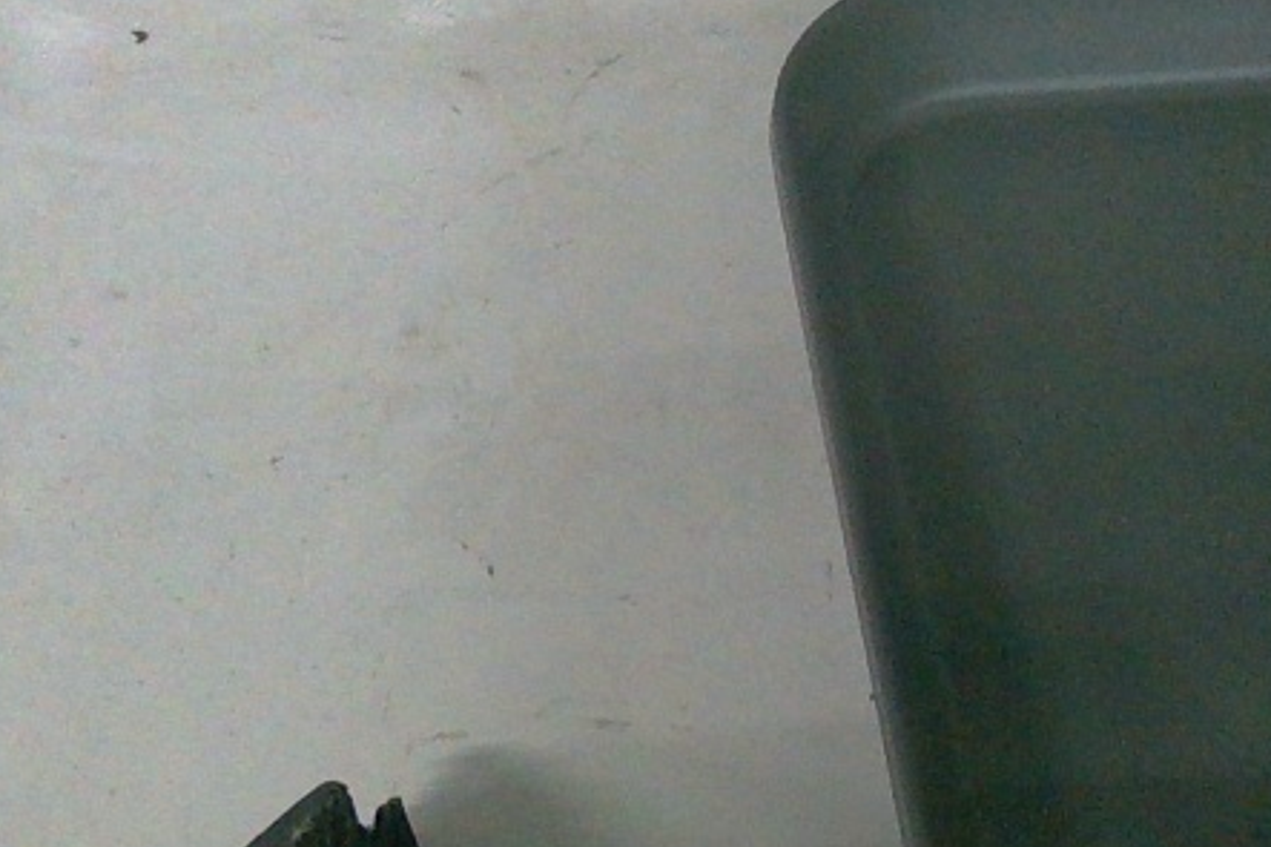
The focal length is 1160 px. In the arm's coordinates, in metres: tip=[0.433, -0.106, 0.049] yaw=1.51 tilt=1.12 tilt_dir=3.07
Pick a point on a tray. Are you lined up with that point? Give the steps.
Tray: at (1226, 412)
Where the gripper would land, going straight down: (826, 832)
Offset right in the image ≈ 0.048 m
Offset up in the image ≈ 0.049 m
Image right, in the arm's axes = (cos(yaw), sin(yaw)) = (cos(1.51), sin(1.51)) = (0.061, 0.998)
Image up, in the arm's axes = (-sin(yaw), cos(yaw)) = (-0.998, 0.061)
Move = offset right * image right + offset up * image up = 0.048 * (0.061, 0.998) + 0.049 * (-0.998, 0.061) = (-0.046, 0.051) m
Goal = tip + move = (0.433, -0.106) + (-0.046, 0.051) = (0.387, -0.055) m
Distance to move = sqrt((-0.046)^2 + 0.051^2) = 0.069 m
Lined up (within 0.02 m)? 0.069 >= 0.02, so no
